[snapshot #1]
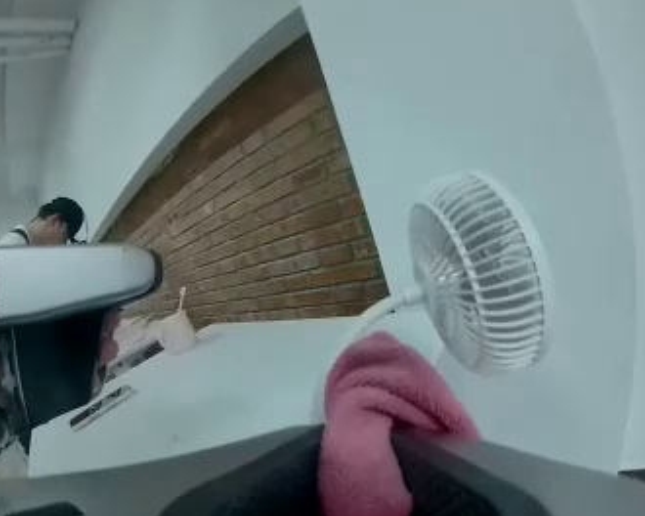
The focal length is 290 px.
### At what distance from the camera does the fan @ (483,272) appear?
14.1cm

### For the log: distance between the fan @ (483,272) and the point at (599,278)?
33.9cm

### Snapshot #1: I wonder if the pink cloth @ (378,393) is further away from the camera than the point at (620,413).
No

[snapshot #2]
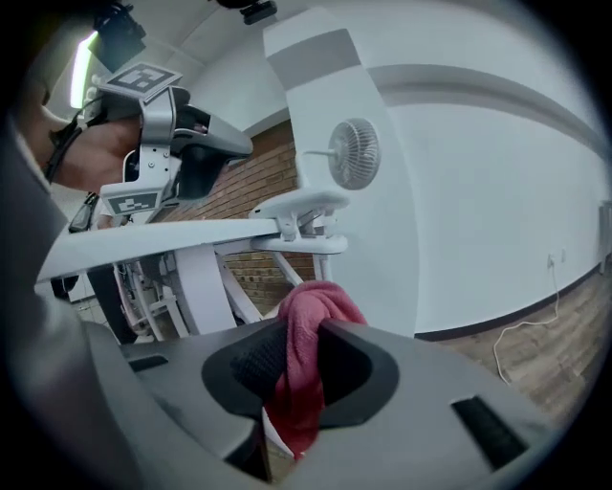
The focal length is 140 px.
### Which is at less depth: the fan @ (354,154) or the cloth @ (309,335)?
The cloth

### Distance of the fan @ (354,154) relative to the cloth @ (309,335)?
27.9cm

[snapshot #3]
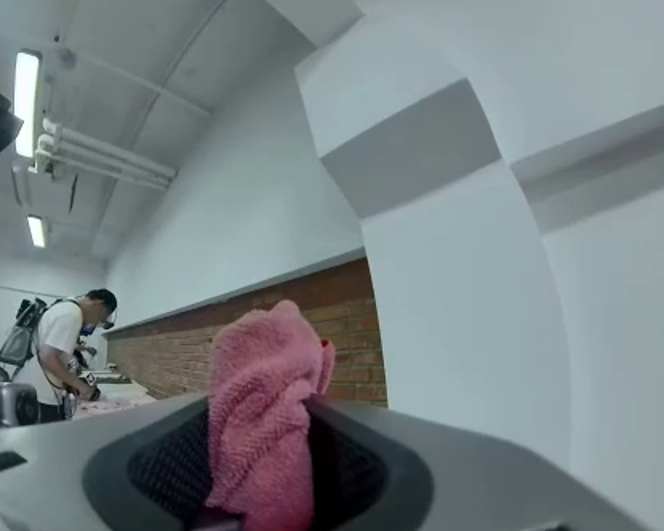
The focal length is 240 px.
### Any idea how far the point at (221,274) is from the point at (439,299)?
97.7cm

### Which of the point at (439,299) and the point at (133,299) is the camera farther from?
The point at (133,299)

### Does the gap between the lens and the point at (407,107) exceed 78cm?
No

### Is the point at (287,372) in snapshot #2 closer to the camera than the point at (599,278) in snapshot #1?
Yes

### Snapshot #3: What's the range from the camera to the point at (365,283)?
86.1cm

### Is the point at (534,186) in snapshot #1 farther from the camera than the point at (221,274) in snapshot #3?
No

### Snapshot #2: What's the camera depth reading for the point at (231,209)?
100.3cm

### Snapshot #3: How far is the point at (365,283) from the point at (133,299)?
248.1cm

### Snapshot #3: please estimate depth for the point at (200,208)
138.5cm

